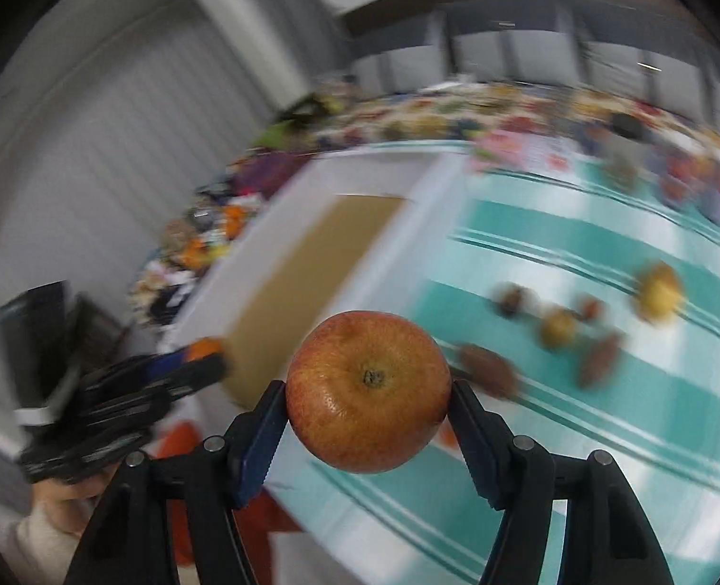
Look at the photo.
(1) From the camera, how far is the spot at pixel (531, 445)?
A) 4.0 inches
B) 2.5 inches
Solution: B
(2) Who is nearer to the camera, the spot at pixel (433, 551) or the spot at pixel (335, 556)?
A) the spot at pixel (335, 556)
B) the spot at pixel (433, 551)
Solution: B
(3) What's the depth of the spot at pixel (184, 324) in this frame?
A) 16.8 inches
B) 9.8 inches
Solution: A
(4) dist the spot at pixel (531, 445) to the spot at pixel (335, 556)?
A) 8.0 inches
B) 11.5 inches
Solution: B
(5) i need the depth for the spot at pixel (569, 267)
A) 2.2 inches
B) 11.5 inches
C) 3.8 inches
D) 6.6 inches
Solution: B
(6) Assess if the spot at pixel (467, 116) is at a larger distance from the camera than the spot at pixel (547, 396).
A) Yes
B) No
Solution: A
